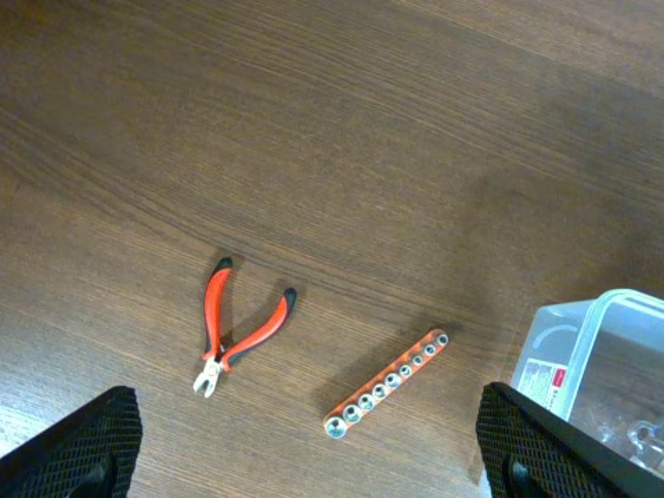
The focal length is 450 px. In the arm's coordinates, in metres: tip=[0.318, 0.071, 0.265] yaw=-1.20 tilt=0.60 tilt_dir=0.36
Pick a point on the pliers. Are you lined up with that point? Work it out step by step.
Pliers: pixel (220, 358)
Where the gripper would land if it went straight down: (308, 339)
Offset right in the picture ≈ -0.070 m
Offset up in the picture ≈ -0.015 m
Picture right, in the arm's axes = (cos(yaw), sin(yaw)) = (cos(-1.20), sin(-1.20)) = (0.362, -0.932)
Picture up, in the arm's axes = (-sin(yaw), cos(yaw)) = (0.932, 0.362)
Move = offset right × picture right + offset up × picture up = -0.070 × (0.362, -0.932) + (-0.015) × (0.932, 0.362) = (-0.039, 0.060) m
New position = tip + move = (0.318, 0.071) + (-0.039, 0.060) = (0.279, 0.131) m
Distance to move = √((-0.039)² + 0.060²) = 0.072 m
Lined up (within 0.02 m)? 0.072 ≥ 0.02, so no
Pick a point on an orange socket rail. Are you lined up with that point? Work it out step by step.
Orange socket rail: pixel (349, 412)
Where the gripper would land if it went straight down: (308, 339)
Offset right in the picture ≈ 0.034 m
Offset up in the picture ≈ -0.057 m
Picture right, in the arm's axes = (cos(yaw), sin(yaw)) = (cos(-1.20), sin(-1.20)) = (0.362, -0.932)
Picture up, in the arm's axes = (-sin(yaw), cos(yaw)) = (0.932, 0.362)
Move = offset right × picture right + offset up × picture up = 0.034 × (0.362, -0.932) + (-0.057) × (0.932, 0.362) = (-0.041, -0.052) m
New position = tip + move = (0.318, 0.071) + (-0.041, -0.052) = (0.277, 0.019) m
Distance to move = √((-0.041)² + (-0.052)²) = 0.066 m
Lined up (within 0.02 m)? 0.066 ≥ 0.02, so no
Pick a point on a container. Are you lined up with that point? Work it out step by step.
Container: pixel (630, 358)
Where the gripper would land if it went straight down: (308, 339)
Offset right in the picture ≈ 0.268 m
Offset up in the picture ≈ -0.015 m
Picture right, in the arm's axes = (cos(yaw), sin(yaw)) = (cos(-1.20), sin(-1.20)) = (0.362, -0.932)
Picture up, in the arm's axes = (-sin(yaw), cos(yaw)) = (0.932, 0.362)
Move = offset right × picture right + offset up × picture up = 0.268 × (0.362, -0.932) + (-0.015) × (0.932, 0.362) = (0.083, -0.255) m
New position = tip + move = (0.318, 0.071) + (0.083, -0.255) = (0.401, -0.184) m
Distance to move = √(0.083² + (-0.255)²) = 0.268 m
Lined up (within 0.02 m)? 0.268 ≥ 0.02, so no
